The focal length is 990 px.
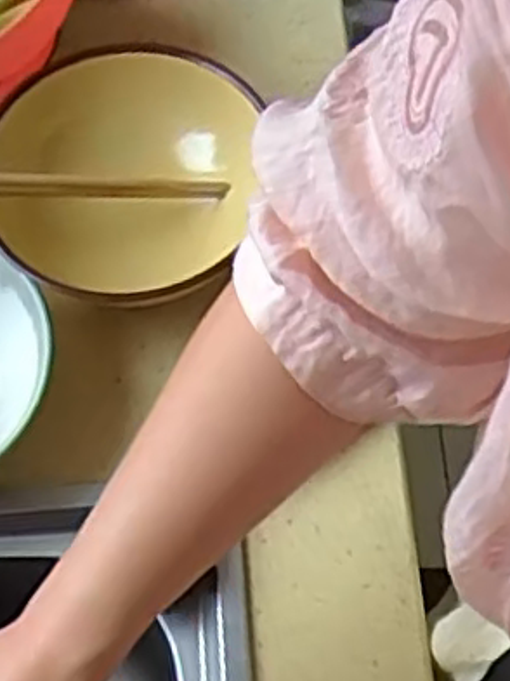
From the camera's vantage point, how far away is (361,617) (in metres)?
0.538

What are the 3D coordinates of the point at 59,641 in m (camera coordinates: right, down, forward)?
(-0.075, 0.115, 0.364)

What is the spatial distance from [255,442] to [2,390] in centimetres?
23.9

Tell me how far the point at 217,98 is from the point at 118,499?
313 millimetres

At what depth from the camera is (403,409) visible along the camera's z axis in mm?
377

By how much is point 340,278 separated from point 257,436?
0.073m

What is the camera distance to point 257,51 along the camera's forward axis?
2.275 feet

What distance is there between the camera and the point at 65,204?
58.2 cm

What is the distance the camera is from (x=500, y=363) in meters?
0.365

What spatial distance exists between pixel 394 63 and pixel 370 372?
11.1cm

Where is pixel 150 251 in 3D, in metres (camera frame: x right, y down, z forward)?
(-0.067, -0.055, 0.632)

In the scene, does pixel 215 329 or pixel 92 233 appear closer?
pixel 215 329

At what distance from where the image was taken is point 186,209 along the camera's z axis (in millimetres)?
618

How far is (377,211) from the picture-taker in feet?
1.019

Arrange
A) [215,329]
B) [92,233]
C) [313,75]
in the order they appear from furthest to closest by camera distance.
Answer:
[313,75] → [92,233] → [215,329]

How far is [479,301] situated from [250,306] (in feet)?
0.290

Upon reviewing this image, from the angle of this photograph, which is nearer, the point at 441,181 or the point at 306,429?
the point at 441,181

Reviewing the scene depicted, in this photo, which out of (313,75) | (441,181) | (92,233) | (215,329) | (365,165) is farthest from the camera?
(313,75)

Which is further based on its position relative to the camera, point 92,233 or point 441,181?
point 92,233

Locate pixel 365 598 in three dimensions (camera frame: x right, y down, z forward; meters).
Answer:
(0.062, 0.145, 0.542)

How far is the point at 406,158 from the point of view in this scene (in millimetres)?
291

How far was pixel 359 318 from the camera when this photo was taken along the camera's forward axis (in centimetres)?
33.8
